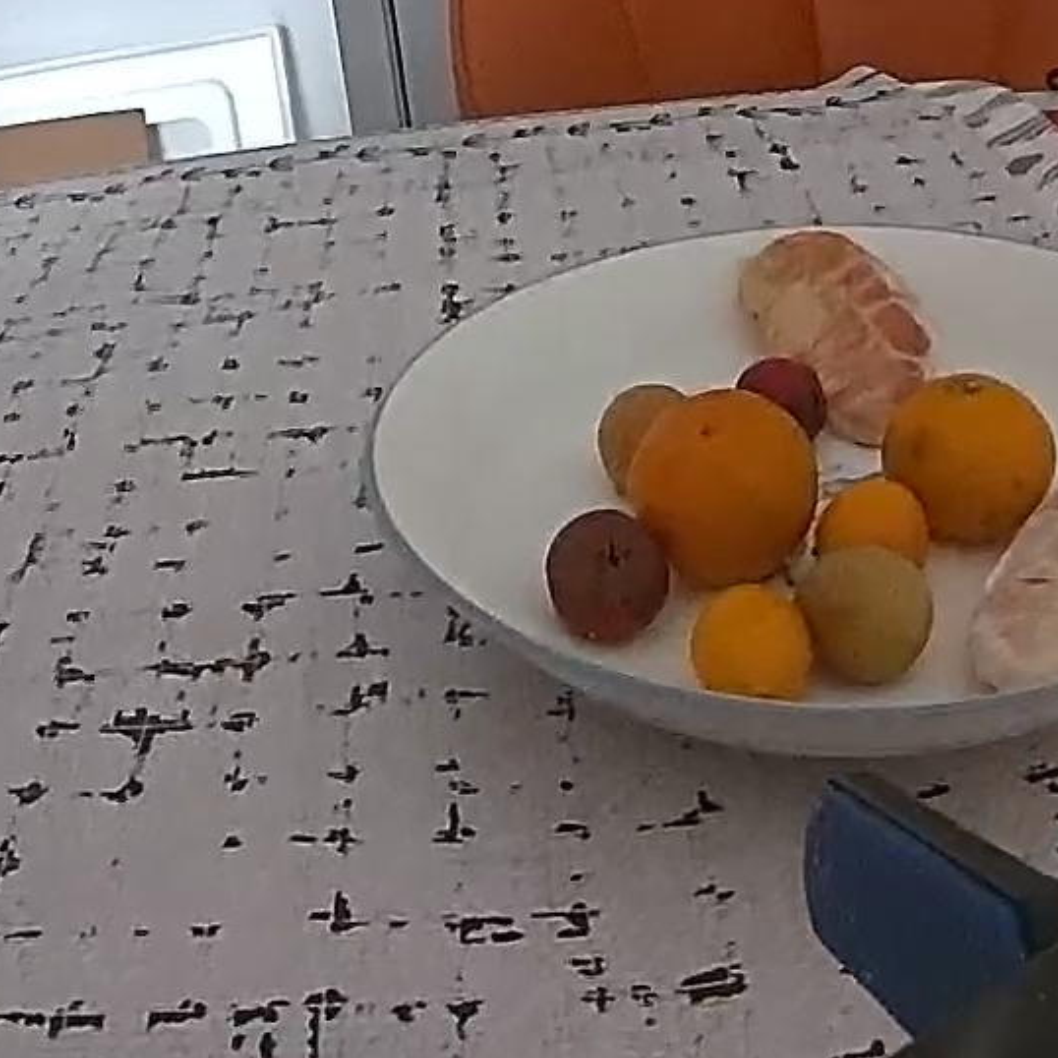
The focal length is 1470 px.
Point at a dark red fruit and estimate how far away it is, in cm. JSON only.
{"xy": [608, 581], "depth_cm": 28.8}
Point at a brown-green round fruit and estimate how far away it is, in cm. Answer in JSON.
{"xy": [860, 598], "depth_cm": 26.3}
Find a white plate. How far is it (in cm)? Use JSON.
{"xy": [488, 419], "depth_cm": 34.8}
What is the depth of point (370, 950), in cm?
23.9
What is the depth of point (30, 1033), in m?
0.232
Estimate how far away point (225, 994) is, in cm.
23.5
